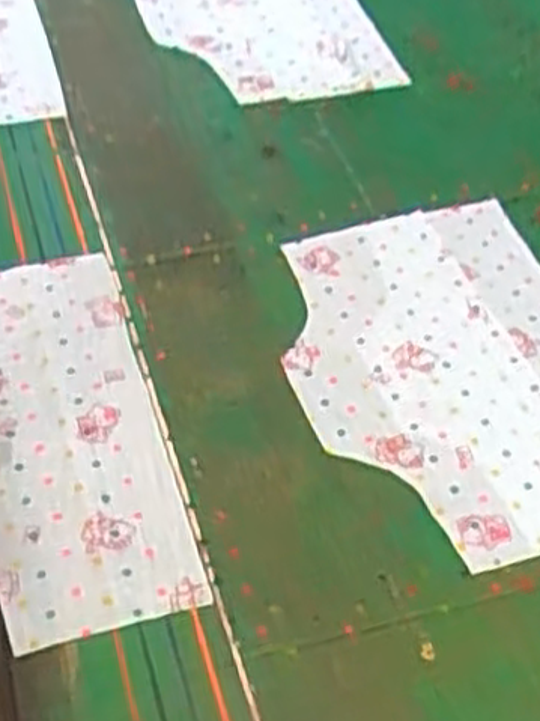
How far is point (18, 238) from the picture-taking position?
105.7 cm

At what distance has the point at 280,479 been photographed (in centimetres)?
68.1

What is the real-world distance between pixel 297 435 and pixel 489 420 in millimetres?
135

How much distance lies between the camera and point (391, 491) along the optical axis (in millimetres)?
674

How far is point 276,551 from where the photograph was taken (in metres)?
0.64

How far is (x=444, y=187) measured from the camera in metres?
0.91

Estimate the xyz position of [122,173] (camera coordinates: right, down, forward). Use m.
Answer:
(-0.124, -0.156, 0.913)

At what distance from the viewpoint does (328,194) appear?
2.917 ft

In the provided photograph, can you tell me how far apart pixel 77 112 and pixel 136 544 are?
43.6 centimetres

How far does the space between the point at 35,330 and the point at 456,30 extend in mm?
517

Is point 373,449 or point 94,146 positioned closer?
point 373,449

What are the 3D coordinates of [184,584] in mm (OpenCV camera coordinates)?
(-52, 135, 619)

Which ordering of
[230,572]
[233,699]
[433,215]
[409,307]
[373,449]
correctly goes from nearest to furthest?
[233,699] → [230,572] → [373,449] → [409,307] → [433,215]

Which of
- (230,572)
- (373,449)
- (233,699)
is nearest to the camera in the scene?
(233,699)

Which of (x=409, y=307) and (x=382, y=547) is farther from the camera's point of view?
(x=409, y=307)

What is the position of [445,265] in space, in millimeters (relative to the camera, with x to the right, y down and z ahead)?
(140, -75, 837)

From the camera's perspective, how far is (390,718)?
0.56 meters

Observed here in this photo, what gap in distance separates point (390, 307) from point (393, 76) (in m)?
0.35

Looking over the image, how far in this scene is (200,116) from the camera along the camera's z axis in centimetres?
99.2

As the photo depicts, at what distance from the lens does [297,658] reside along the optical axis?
590mm

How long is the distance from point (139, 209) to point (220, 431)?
259 mm

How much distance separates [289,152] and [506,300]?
252mm
